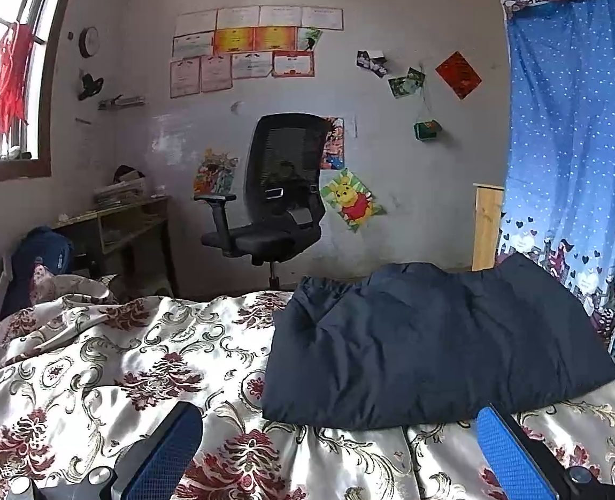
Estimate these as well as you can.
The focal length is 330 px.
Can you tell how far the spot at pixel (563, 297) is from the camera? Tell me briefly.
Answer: Estimated at 0.43 m.
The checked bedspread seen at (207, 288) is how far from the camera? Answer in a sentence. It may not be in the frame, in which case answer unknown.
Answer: unknown
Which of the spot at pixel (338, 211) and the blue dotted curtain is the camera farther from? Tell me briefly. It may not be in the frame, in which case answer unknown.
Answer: The spot at pixel (338, 211), I'd say.
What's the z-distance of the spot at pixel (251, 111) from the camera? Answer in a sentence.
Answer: I'd estimate 2.06 m.
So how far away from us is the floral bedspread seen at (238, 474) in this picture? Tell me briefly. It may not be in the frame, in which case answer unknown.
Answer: Maybe 0.30 m.
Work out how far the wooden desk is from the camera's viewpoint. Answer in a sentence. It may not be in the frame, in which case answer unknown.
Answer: The depth is 1.35 m.
